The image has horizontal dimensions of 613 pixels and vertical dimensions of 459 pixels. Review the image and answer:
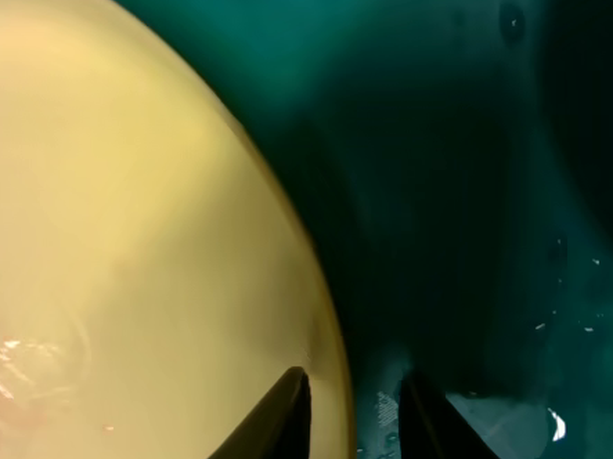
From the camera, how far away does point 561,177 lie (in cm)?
8.3

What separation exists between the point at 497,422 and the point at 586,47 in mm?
81

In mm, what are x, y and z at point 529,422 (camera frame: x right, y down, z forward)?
(50, 44, 96)

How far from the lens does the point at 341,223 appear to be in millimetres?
99

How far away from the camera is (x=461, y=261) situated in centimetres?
9.3

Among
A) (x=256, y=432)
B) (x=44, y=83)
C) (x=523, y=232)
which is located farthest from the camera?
(x=44, y=83)

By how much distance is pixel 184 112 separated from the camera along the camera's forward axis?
0.10m

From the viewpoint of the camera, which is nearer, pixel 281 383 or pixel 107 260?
pixel 281 383

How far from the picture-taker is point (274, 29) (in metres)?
0.10

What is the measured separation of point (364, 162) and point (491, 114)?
2.7cm

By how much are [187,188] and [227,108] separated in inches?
0.83

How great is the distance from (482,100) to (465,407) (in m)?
0.07

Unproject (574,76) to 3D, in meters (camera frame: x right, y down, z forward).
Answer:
(0.050, -0.028, 0.078)

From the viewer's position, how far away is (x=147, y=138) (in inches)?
4.26

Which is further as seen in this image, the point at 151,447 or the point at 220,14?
the point at 151,447

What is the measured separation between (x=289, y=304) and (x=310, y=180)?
30 millimetres

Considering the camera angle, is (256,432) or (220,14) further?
(220,14)

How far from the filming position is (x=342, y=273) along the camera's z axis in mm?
102

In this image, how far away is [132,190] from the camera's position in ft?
0.37

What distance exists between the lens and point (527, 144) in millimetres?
83

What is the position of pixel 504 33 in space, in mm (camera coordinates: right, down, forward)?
(37, -37, 81)

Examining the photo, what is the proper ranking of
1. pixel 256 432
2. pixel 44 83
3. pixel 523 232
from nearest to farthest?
pixel 256 432
pixel 523 232
pixel 44 83

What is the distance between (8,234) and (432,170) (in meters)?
0.11
